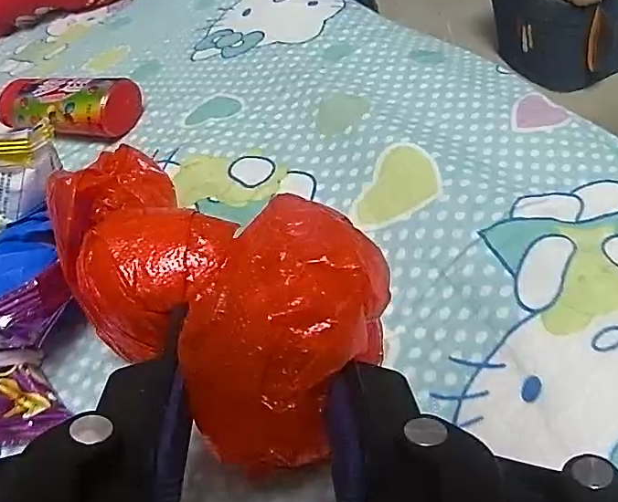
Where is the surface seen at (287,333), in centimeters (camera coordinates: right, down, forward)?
(-0.3, 1.4, 9.4)

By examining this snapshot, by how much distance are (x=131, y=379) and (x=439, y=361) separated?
0.093 meters

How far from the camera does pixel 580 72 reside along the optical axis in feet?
3.414

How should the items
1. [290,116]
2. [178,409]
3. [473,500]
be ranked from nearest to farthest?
[473,500] < [178,409] < [290,116]

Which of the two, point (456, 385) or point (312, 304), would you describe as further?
point (456, 385)

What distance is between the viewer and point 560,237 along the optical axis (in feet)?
0.541

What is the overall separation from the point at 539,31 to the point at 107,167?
1088 millimetres

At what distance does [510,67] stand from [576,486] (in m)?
1.261

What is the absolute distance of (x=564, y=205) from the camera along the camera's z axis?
17.7 centimetres

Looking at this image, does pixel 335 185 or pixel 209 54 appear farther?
pixel 209 54

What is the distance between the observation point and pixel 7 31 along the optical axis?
0.436 metres

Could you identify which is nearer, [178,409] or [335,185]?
[178,409]

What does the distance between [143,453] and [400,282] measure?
116mm

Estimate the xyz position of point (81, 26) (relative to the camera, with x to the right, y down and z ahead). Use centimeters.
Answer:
(-18.2, -17.9, 39.9)

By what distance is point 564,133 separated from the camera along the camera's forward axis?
0.666ft

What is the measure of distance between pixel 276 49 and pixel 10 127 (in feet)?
0.531

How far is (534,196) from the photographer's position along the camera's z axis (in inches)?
7.13

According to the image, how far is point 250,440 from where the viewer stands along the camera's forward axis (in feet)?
0.364

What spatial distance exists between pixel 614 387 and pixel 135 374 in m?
0.117

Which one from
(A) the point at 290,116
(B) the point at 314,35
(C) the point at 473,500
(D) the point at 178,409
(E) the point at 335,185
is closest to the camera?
(C) the point at 473,500

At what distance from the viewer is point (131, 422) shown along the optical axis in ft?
0.265

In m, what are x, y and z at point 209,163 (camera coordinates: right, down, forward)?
(-0.043, -0.038, 0.239)

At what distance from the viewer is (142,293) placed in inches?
5.00
